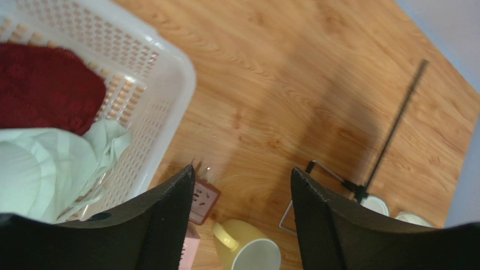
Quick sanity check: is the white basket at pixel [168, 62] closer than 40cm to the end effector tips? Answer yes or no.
Yes.

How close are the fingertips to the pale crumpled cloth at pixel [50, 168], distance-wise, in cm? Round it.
Approximately 25cm.

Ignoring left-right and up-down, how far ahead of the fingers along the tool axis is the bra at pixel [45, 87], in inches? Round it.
Looks like 5in.

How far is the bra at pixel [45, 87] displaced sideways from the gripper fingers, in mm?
For the bra at pixel [45, 87]: 229mm to the left.

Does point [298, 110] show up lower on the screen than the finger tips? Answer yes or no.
No.

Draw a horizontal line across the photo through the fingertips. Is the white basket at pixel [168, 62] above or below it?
The white basket at pixel [168, 62] appears above the fingertips in the photo.

